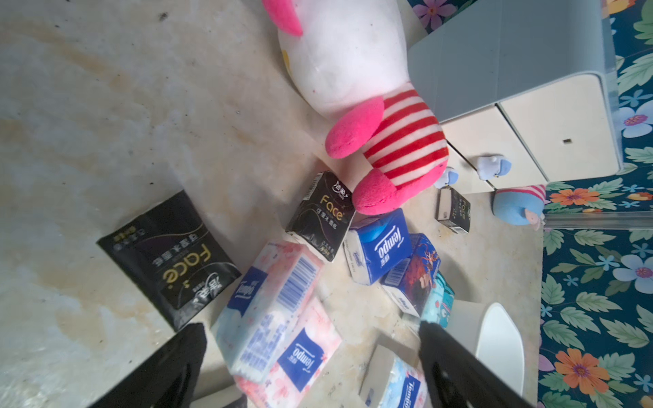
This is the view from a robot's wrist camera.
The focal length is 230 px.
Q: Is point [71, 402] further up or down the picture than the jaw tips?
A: In the picture, point [71, 402] appears further down.
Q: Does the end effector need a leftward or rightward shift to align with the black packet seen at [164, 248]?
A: From what I can see, left.
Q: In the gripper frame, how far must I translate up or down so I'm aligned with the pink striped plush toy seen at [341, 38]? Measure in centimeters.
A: It's 11.1 centimeters up.
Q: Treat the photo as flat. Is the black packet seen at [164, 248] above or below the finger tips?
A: The black packet seen at [164, 248] appears above the finger tips in the photo.
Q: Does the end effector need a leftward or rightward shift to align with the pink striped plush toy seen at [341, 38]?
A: From what I can see, right.
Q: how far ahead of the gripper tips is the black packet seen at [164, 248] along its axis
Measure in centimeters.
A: I'd say 4.2 centimeters.
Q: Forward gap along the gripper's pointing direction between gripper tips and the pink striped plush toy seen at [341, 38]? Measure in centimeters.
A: That'd be 11.5 centimeters.
